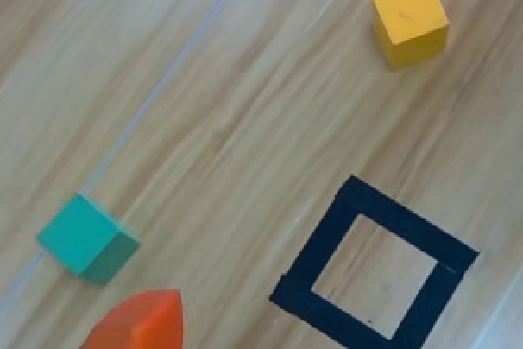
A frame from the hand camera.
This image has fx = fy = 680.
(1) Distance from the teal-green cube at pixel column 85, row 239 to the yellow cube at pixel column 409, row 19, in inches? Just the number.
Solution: 10.0
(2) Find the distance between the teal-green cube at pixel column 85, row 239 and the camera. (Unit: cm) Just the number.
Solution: 42.8
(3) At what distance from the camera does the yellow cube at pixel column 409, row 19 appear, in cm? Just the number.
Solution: 44.5
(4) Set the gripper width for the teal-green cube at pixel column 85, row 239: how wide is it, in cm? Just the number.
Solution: 5.1
